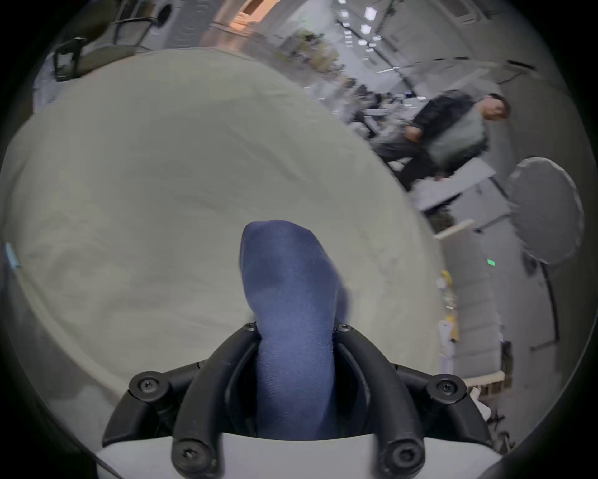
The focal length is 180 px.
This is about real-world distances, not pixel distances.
Work out how far the spot at <422, 165> is from the spot at <238, 149>. 130.8 cm.
Depth of the spot at <446, 170> from the viewer? 93.4 cm.
Less than 20 cm between the lens and the spot at <361, 265>? No.
